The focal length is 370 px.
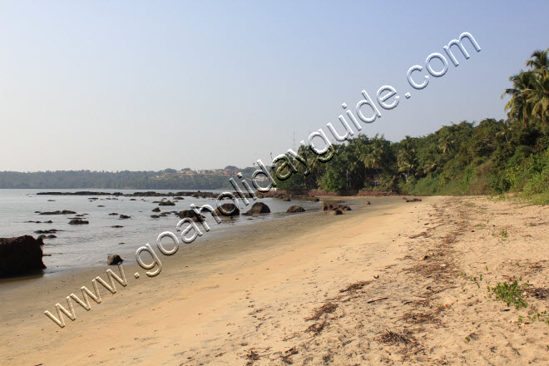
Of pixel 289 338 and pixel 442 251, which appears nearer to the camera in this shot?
pixel 289 338

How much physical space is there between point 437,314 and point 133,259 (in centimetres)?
1409

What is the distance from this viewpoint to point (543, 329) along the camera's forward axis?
4.45m

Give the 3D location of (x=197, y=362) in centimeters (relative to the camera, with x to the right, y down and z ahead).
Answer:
(-106, 247, 512)

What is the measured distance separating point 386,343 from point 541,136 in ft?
128

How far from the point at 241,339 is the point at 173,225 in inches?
1155

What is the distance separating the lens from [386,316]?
557 centimetres

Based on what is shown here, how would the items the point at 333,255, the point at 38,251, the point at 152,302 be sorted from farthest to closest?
the point at 38,251 → the point at 333,255 → the point at 152,302

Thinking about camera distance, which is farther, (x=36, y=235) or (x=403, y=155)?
(x=403, y=155)

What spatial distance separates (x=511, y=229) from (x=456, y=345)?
27.6 ft

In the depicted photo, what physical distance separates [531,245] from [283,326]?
21.3 feet

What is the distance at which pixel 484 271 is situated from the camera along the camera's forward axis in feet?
23.1

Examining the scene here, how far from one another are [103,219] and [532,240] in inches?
1612

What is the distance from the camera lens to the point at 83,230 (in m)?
30.1

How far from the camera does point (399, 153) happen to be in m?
76.2

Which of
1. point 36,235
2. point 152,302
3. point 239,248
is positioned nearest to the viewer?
point 152,302

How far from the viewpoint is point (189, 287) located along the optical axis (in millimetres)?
10438

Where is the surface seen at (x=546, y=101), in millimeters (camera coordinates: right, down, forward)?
(24843, -7396, 33938)

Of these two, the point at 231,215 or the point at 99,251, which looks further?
the point at 231,215

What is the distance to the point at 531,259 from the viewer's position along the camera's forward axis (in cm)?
744

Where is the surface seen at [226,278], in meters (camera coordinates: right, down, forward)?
(-1.42, 2.83, 11.06)

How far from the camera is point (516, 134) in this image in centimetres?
3600

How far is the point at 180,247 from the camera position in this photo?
63.3 feet
